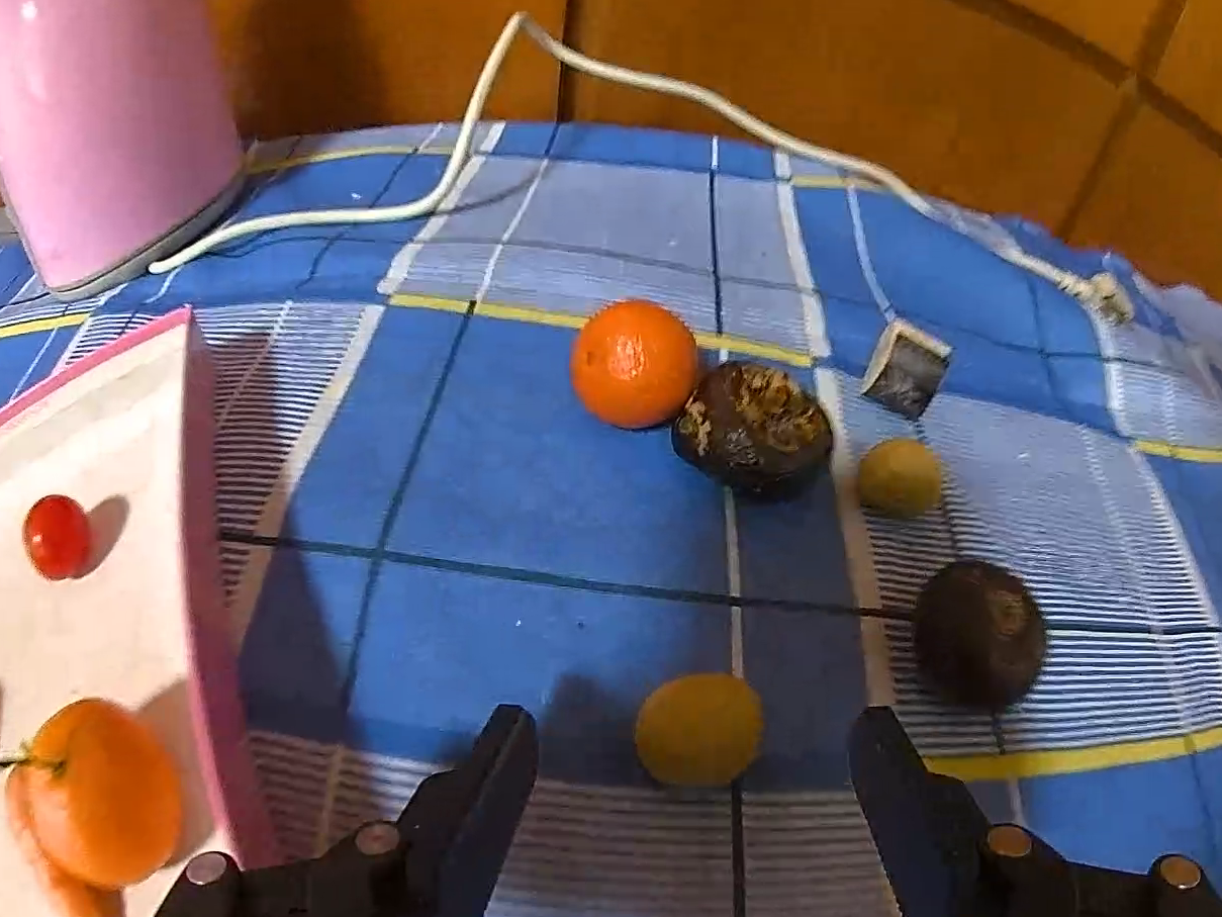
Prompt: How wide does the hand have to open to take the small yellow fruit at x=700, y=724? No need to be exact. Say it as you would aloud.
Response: Three centimetres.

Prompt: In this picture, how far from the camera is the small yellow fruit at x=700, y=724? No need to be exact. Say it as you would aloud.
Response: Twelve centimetres.

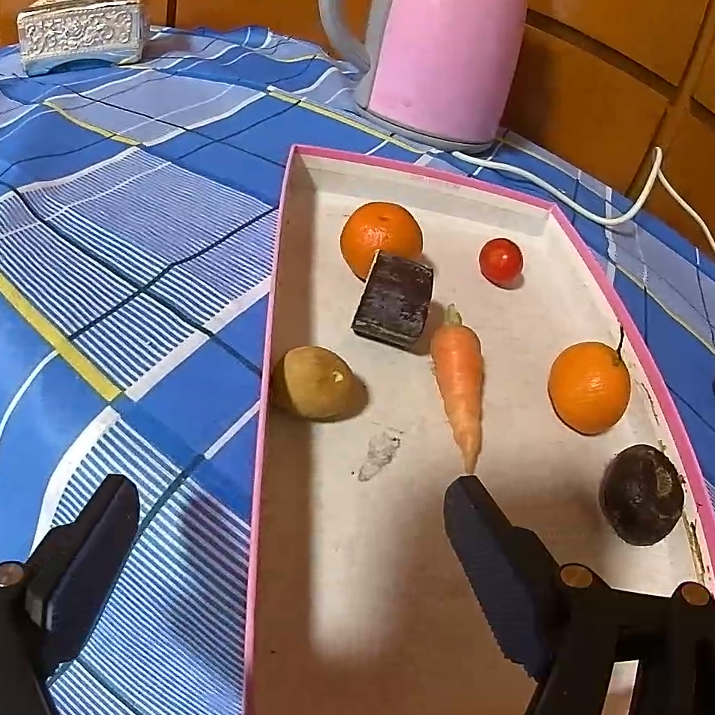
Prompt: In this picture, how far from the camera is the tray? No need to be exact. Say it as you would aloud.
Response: Eleven centimetres.

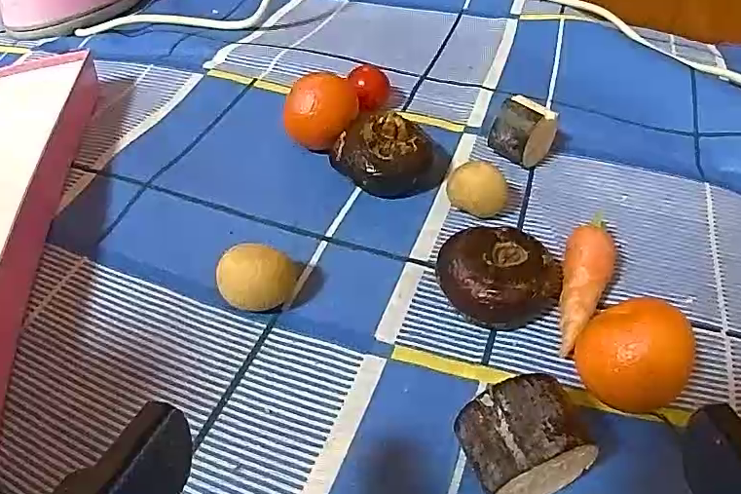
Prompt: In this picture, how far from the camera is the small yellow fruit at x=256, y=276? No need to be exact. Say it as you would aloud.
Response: Twenty-one centimetres.

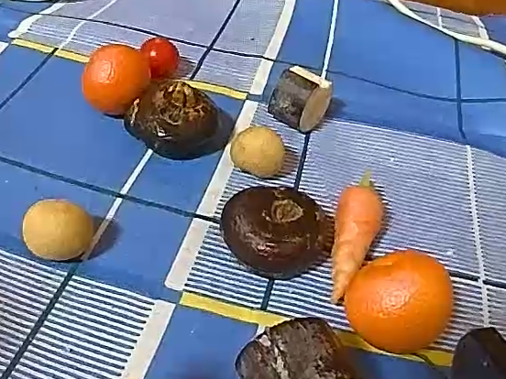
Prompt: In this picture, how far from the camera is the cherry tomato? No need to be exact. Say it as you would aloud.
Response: Thirty-three centimetres.

